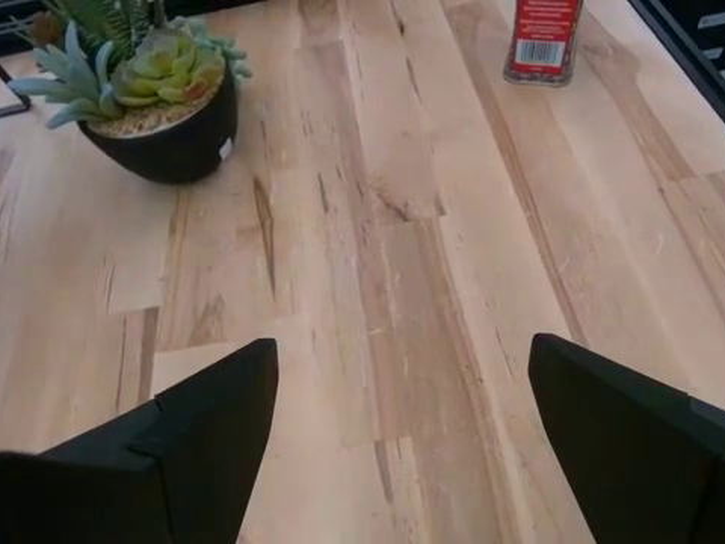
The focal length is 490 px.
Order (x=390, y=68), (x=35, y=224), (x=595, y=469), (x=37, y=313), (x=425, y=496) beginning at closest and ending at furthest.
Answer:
(x=595, y=469) → (x=425, y=496) → (x=37, y=313) → (x=35, y=224) → (x=390, y=68)

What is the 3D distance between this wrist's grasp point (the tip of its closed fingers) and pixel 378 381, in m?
0.14

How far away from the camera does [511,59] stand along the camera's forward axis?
0.35m

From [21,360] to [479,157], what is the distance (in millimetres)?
306

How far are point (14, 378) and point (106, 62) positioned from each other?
18.8cm

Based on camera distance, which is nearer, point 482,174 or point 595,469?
point 595,469

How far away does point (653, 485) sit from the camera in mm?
68

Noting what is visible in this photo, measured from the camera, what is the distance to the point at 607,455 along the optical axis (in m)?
0.08

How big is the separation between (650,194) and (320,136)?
0.22 m

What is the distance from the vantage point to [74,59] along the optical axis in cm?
27.3

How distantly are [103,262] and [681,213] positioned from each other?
0.35 metres

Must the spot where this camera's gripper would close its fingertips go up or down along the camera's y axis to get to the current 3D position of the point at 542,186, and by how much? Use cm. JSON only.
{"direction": "up", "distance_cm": 7.3}

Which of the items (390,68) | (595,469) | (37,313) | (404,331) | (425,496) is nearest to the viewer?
(595,469)

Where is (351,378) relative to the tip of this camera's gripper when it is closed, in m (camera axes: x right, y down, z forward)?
(-0.016, 0.034, 0.141)

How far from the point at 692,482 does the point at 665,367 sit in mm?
201

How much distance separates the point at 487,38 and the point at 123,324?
1.116 feet

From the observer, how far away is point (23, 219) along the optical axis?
0.35m

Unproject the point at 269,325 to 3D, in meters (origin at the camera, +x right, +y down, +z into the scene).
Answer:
(-0.052, 0.030, 0.274)

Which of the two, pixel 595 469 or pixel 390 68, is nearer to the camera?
pixel 595 469

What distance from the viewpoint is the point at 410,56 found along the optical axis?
0.39 metres

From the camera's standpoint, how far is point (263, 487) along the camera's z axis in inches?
8.92

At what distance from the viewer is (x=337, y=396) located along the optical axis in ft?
0.81

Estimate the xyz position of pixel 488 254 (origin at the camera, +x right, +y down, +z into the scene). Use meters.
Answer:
(0.072, -0.010, 0.280)

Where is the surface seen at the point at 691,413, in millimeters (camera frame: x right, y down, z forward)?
(46, 20, 68)

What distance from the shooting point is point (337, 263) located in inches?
11.43

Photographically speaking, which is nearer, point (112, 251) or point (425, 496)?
point (425, 496)

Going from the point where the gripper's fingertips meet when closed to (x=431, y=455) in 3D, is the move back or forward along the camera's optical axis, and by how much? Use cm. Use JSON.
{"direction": "forward", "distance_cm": 11.5}
